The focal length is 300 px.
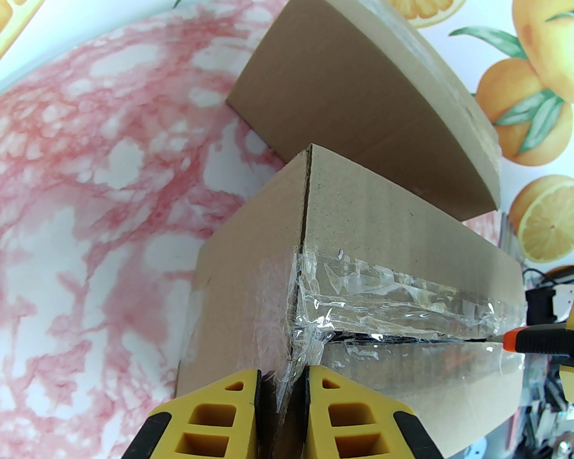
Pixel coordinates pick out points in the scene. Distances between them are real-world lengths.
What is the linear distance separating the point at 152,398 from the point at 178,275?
103mm

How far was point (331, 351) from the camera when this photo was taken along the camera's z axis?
0.093 m

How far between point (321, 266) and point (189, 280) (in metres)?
0.164

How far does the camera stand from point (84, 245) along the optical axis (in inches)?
7.78

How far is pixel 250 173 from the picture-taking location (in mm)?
286

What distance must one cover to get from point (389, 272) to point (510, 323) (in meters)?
0.136

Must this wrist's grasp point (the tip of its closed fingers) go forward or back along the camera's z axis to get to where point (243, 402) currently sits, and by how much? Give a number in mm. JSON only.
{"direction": "back", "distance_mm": 24}

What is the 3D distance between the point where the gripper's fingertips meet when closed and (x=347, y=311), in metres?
0.034

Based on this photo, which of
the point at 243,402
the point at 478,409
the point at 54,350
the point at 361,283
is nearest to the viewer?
the point at 243,402

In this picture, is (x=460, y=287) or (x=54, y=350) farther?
(x=54, y=350)

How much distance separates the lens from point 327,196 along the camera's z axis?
4.10 inches

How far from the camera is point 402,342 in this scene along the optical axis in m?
0.108

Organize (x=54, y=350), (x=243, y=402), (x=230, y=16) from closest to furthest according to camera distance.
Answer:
(x=243, y=402), (x=54, y=350), (x=230, y=16)

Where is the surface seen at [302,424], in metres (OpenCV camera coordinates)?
(0.007, 0.057, 0.075)

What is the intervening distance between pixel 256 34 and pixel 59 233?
34.6cm

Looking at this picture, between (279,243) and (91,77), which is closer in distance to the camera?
(279,243)

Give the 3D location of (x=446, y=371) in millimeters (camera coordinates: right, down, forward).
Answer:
(82, 68, 118)

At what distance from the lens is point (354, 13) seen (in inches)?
6.57

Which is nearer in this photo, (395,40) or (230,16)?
(395,40)

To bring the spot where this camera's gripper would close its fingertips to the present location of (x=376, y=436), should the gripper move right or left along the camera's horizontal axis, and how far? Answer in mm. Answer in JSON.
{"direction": "right", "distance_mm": 27}

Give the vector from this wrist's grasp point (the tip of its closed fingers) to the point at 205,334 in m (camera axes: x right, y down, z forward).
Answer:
(-0.037, 0.013, 0.069)

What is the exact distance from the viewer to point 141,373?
0.193 meters

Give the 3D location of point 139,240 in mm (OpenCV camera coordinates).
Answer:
(-111, 8, 221)

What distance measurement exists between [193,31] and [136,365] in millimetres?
370

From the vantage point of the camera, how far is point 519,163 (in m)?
0.537

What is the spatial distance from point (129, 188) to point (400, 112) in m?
0.221

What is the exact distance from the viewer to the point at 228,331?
0.130 m
